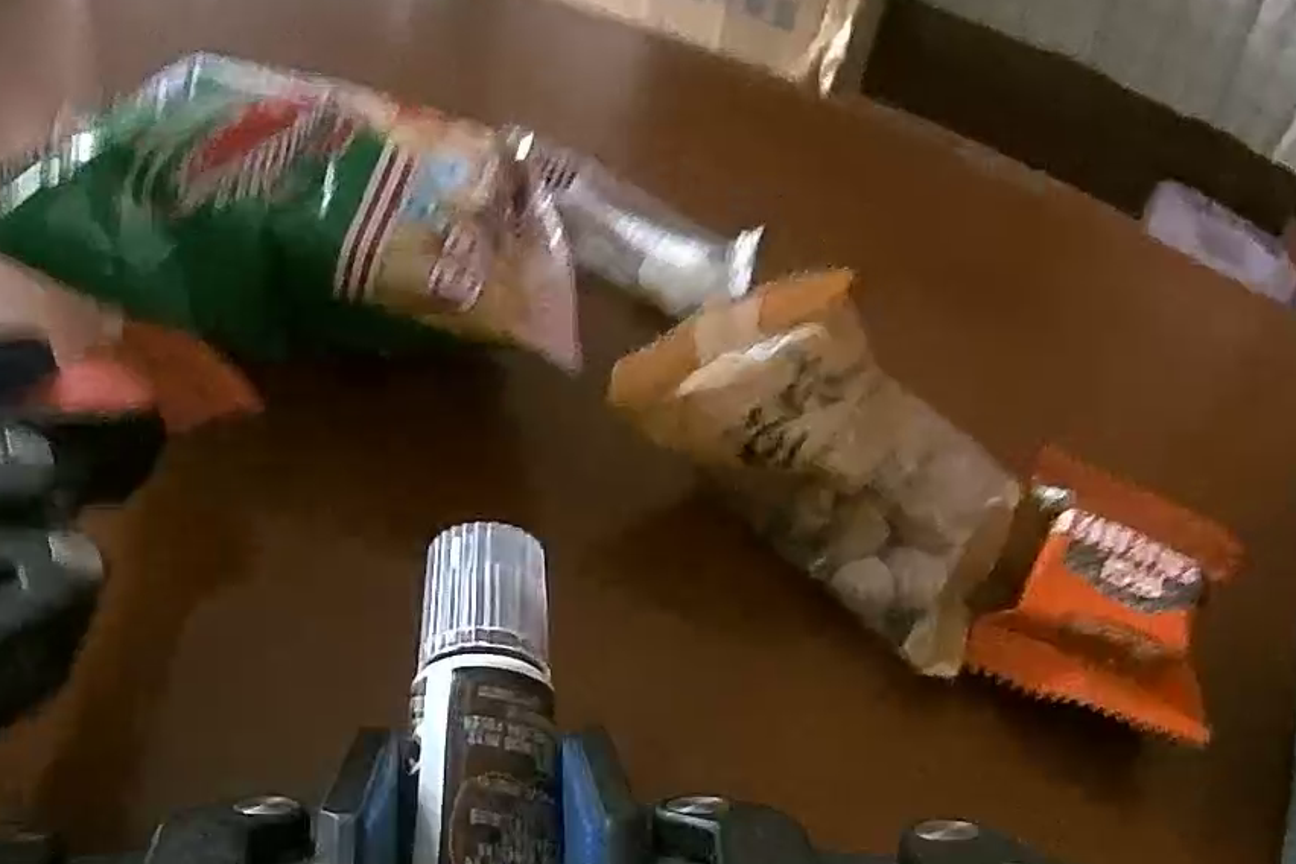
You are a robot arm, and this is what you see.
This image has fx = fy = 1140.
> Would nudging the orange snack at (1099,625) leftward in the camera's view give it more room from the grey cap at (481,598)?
no
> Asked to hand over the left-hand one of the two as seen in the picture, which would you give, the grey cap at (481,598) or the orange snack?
the grey cap
